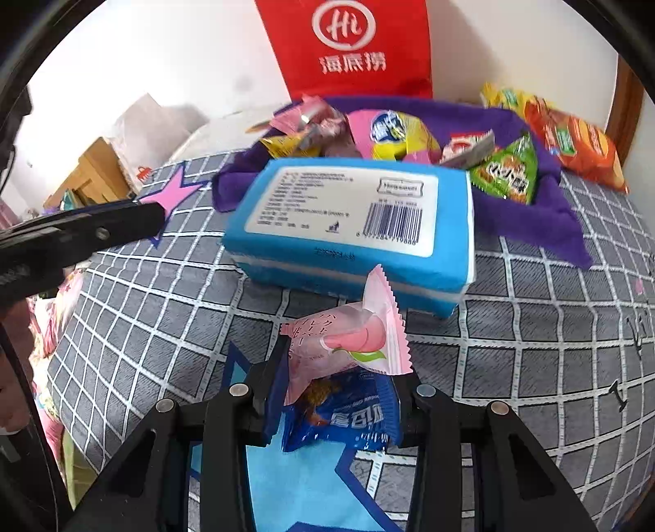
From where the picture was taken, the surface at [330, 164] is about 16.6 centimeters away.
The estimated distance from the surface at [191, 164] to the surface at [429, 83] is 39.4 centimeters.
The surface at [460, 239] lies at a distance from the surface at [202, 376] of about 19.3 centimeters.
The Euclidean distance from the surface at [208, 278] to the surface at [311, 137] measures 16.0 centimeters.
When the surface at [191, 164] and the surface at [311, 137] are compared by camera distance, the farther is the surface at [191, 164].
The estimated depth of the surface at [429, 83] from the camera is 26.1 centimeters.
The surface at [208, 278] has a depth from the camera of 21.2 centimeters.
